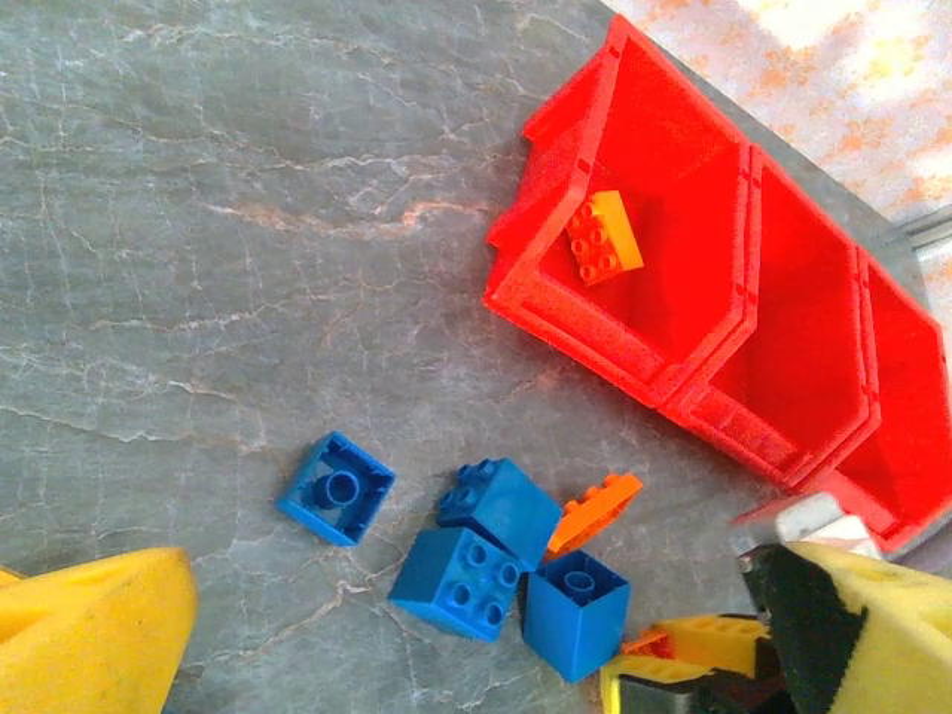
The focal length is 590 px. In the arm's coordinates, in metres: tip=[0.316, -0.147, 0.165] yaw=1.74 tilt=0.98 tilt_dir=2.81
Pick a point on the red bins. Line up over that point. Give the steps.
Red bins: at (699, 320)
Spot straight below the gripper: (238, 577)
Gap right in the image ≈ 0.206 m
Gap up in the image ≈ 0.129 m
Image right, in the arm's axes = (cos(yaw), sin(yaw)) = (cos(1.74), sin(1.74)) = (-0.168, 0.986)
Image up, in the arm's axes = (-sin(yaw), cos(yaw)) = (-0.986, -0.168)
Move = gap right · image right + gap up · image up = 0.206 · (-0.168, 0.986) + 0.129 · (-0.986, -0.168) = (-0.162, 0.181) m
Target = tip + move = (0.316, -0.147) + (-0.162, 0.181) = (0.154, 0.034) m
Length of the move = √((-0.162)² + 0.181²) = 0.243 m
Lined up before the move (within 0.02 m)? 0.243 ≥ 0.02, so no
